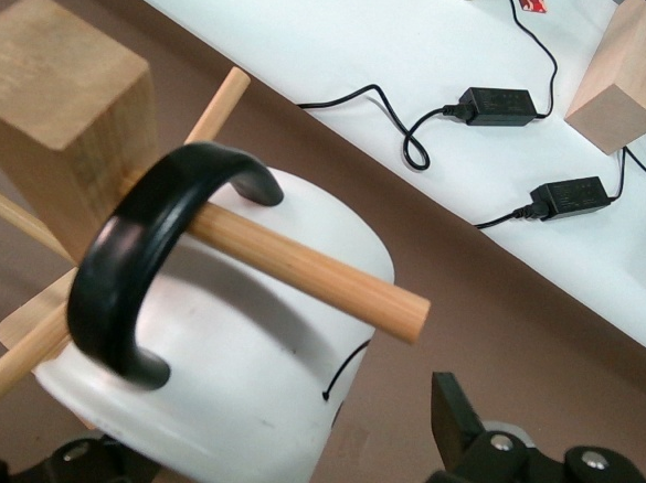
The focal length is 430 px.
With left and right reversed by mistake, which of the thick wooden post at <55, 109> or the white cup at <244, 372> would be picked as 'the one on the left'?
the white cup
In a camera coordinate system whose z axis points into the scene, would the thick wooden post at <55, 109> sit at a higher z than the white cup at <244, 372>?
no
Would sliding the white cup at <244, 372> a little rightward in the image bring it nearer to the thick wooden post at <55, 109>?
no
